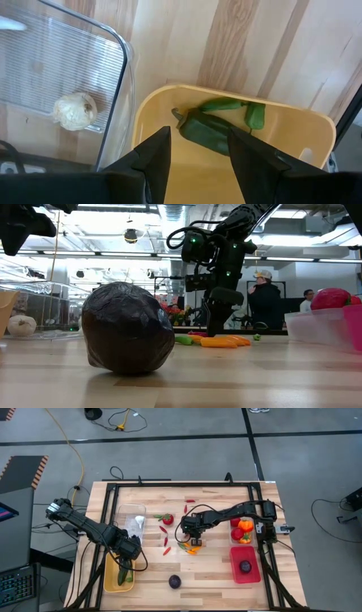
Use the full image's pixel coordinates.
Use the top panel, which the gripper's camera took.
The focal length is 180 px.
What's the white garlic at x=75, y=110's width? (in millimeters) It measures about 48 mm.
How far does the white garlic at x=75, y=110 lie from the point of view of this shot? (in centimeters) Close to 19.5 cm.
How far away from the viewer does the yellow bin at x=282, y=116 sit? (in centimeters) Looks like 24.9 cm.
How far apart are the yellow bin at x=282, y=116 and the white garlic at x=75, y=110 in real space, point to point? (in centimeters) 25.8 cm or so.
